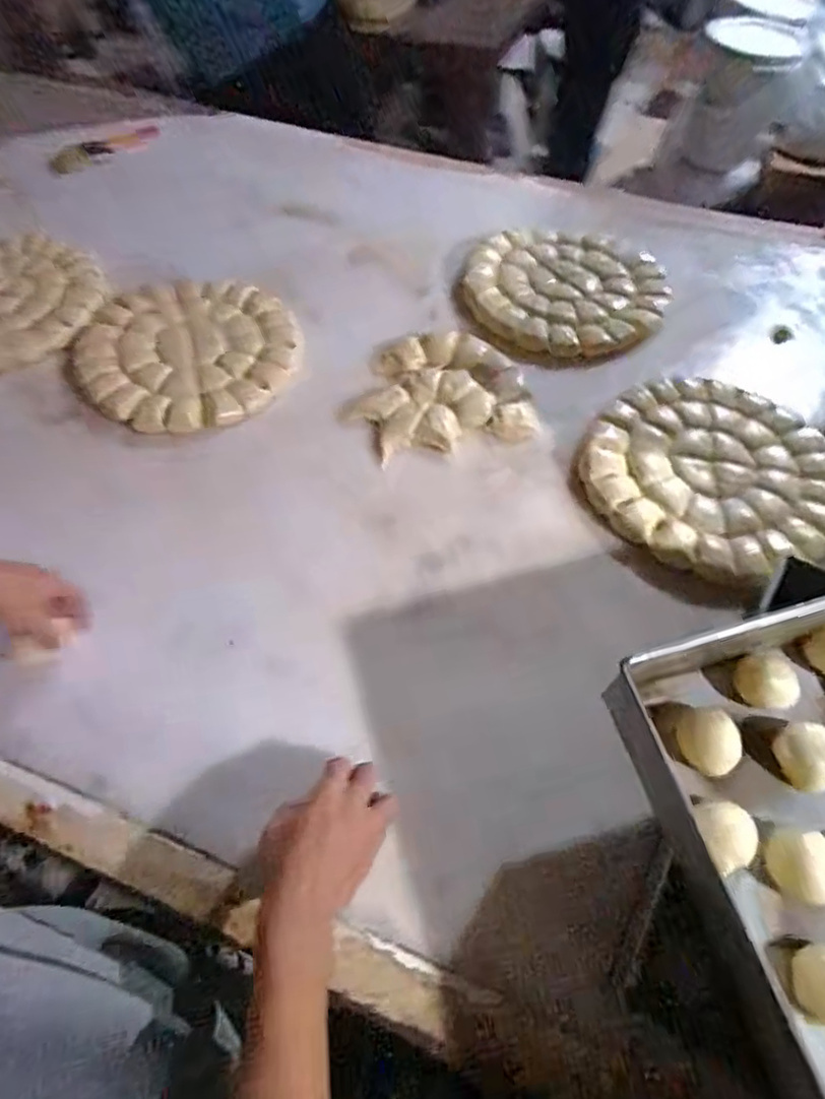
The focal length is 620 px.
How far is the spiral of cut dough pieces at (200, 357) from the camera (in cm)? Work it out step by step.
Endpoints: (68, 357), (301, 357)
Real size ≈ 31.5 cm
Size in pixels = 301 - 68 = 233 px
Distance = focal length · real size / size in pixels = 620 · 31.5 / 233 = 83.8 cm
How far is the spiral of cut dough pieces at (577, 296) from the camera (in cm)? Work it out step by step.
Endpoints: (457, 282), (665, 313)
Real size ≈ 31.0 cm
Size in pixels = √((665 - 457)² + (313 - 282)²) = 210 px
Distance = focal length · real size / size in pixels = 620 · 31.0 / 210 = 91.5 cm
